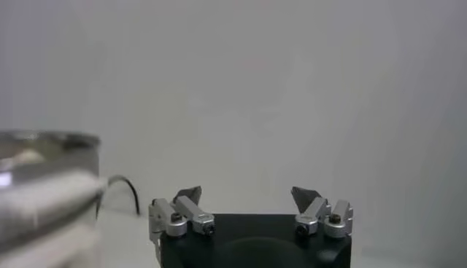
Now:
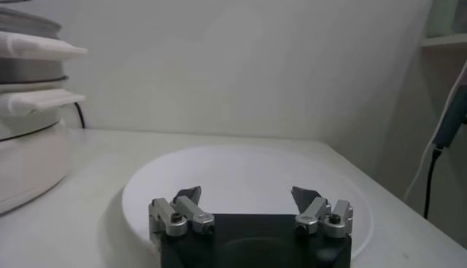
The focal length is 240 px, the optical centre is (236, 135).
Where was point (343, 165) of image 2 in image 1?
out of view
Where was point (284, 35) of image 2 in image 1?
[378, 126]
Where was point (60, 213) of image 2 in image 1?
out of view
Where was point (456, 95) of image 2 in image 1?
out of view
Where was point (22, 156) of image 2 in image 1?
out of view
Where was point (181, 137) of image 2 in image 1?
hidden
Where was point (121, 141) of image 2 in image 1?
hidden
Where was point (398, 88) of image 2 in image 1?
out of view
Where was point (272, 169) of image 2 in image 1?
out of view
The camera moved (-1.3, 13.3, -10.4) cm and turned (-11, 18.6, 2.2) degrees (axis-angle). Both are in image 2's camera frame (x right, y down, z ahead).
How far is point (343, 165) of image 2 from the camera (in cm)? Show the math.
Same point in image 1: out of view, so can't triangulate
Depth by eye ≈ 52.1 cm
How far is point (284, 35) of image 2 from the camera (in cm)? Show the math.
Same point in image 1: (378, 126)
Lens distortion: small
Without the rotation = (378, 126) rotated by (11, -18.6, -2.2) degrees = (288, 79)
Shift in y = 79 − 35 = 44 px
Pixels from centre = 79 − 135 = -56 px
Depth = (focal length × move down − pixels from centre × move ahead) ÷ shift = (240 × 13.3 − (-56) × (-10.4)) ÷ 44 = (3192 − 582.4) ÷ 44 = 2609.6 ÷ 44 = 59.3 cm
